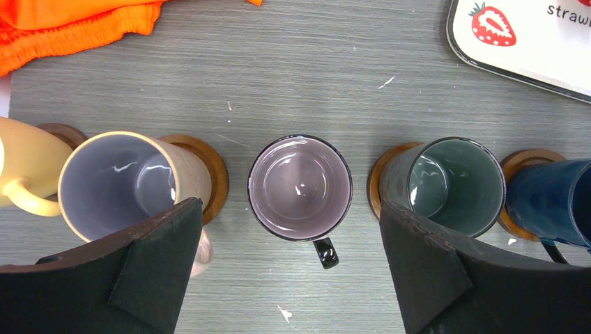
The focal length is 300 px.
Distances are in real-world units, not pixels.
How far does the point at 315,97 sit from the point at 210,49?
13.3 cm

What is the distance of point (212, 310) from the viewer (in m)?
0.334

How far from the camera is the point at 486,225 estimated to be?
25.6cm

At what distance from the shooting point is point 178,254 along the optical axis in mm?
119

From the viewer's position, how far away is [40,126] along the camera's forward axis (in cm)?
32.6

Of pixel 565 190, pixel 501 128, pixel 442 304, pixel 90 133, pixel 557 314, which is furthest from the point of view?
pixel 501 128

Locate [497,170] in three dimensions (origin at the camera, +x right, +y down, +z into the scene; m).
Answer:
(0.178, 0.002, 0.262)

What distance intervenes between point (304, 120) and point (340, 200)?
11.2 centimetres

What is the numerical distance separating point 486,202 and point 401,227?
207 mm

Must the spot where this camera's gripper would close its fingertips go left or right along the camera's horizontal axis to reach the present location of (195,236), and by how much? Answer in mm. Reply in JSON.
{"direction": "left", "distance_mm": 44}

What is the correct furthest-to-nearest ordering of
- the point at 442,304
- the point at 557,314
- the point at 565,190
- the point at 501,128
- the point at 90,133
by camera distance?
the point at 501,128
the point at 90,133
the point at 565,190
the point at 442,304
the point at 557,314

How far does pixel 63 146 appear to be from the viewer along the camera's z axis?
0.303 meters

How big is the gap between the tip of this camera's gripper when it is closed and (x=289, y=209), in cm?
19.1

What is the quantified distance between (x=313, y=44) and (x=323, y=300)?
29.6cm

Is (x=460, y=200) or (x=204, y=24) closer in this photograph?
(x=460, y=200)

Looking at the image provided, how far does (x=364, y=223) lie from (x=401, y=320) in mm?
120

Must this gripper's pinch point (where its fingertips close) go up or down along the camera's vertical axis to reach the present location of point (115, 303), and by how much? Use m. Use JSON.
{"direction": "down", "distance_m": 0.017}

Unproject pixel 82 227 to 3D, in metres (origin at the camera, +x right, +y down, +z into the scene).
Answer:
(-0.150, 0.042, 0.211)

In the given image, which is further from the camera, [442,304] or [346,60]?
[346,60]

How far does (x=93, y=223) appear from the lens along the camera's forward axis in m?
0.224

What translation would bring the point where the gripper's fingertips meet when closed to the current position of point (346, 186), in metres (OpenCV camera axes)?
(0.047, -0.002, 0.114)

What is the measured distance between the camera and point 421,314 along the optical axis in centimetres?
10.1

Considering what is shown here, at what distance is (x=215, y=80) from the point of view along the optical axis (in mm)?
344

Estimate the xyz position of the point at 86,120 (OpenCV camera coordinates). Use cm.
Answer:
(-23.4, -5.5, 33.5)

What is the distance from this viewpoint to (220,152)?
341 mm

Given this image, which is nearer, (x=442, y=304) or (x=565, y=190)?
(x=442, y=304)

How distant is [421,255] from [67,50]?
0.406m
